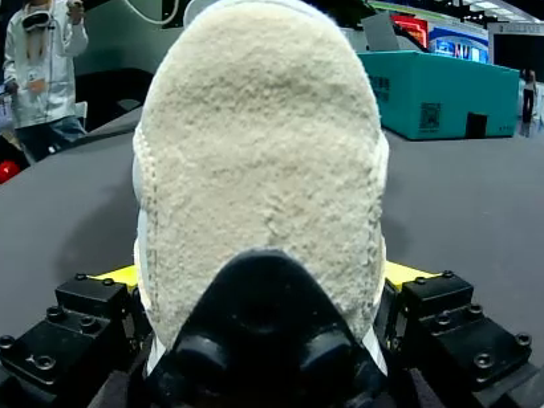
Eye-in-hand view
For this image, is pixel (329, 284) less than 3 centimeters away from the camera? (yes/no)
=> No
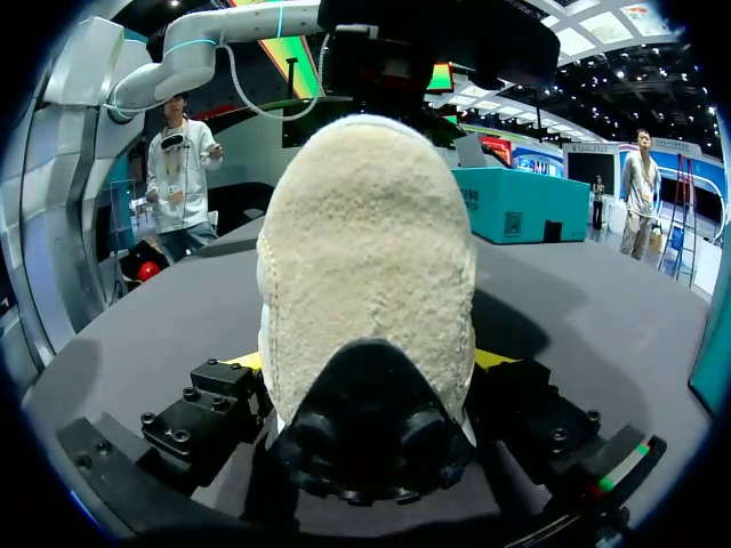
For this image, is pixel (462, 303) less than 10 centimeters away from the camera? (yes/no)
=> Yes
